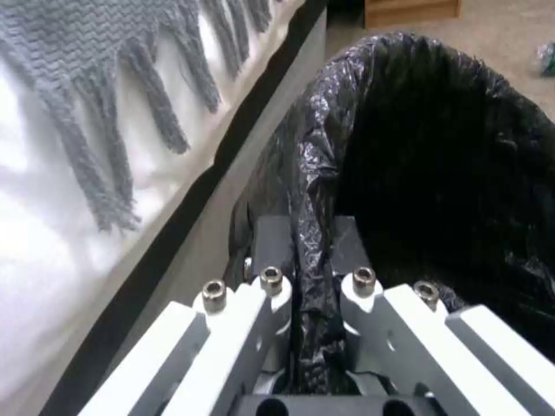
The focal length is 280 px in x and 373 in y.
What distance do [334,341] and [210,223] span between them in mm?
429

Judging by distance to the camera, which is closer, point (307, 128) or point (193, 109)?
point (307, 128)

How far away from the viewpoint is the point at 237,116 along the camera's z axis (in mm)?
521

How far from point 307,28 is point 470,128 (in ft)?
2.63

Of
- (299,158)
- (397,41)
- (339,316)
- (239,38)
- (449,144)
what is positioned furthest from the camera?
(239,38)

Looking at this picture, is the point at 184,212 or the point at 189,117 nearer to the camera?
the point at 189,117

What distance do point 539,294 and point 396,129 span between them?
4.65 inches

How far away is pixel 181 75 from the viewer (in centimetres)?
30.3

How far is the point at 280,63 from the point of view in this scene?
0.69 m

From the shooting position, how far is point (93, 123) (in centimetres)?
23.1

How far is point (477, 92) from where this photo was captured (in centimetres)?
16.2

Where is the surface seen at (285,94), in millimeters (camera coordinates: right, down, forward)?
(15, -218, 709)

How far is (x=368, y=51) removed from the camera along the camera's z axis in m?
0.14

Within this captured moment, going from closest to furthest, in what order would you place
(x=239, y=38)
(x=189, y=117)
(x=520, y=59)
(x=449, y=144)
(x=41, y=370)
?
(x=449, y=144) → (x=41, y=370) → (x=189, y=117) → (x=239, y=38) → (x=520, y=59)

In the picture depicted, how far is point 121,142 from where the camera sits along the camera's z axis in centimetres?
25.1

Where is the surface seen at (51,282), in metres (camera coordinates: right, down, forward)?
(-0.175, 0.042, 0.215)

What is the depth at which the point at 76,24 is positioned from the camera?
8.54 inches

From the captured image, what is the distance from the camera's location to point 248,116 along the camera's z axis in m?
0.57

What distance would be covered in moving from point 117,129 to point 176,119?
0.06m

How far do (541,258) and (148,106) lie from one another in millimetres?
321

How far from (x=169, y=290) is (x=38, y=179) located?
239 mm

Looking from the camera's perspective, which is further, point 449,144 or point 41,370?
point 41,370

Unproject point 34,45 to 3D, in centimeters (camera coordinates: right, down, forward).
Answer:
(-17.2, -8.7, 19.8)
